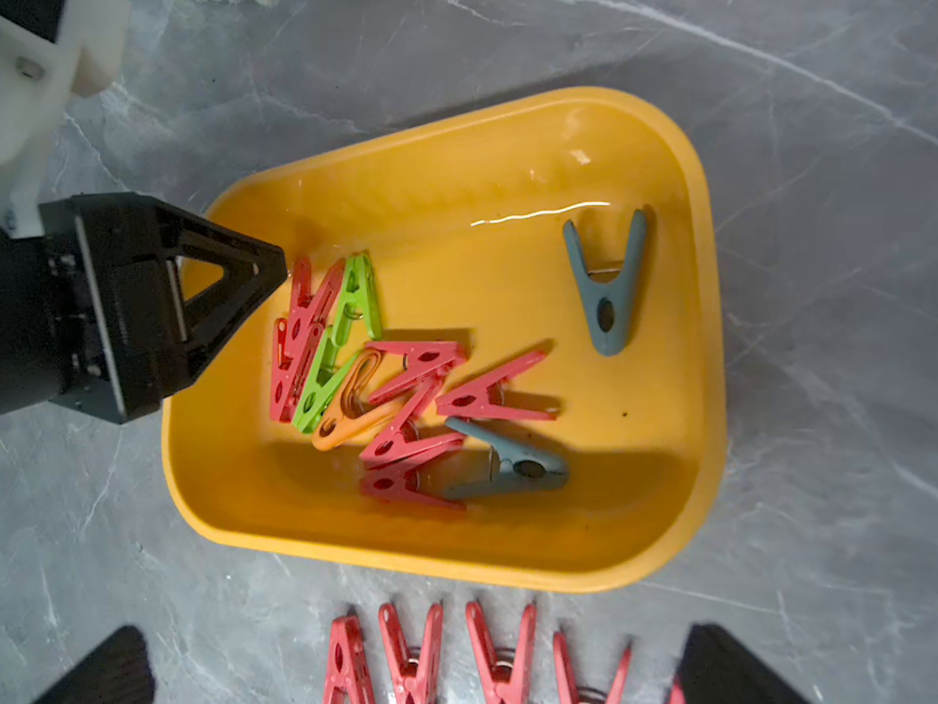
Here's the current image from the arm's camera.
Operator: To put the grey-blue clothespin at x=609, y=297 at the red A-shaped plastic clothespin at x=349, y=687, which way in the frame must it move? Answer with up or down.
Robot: Down.
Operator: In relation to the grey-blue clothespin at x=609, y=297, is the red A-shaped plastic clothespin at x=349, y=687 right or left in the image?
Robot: Left.
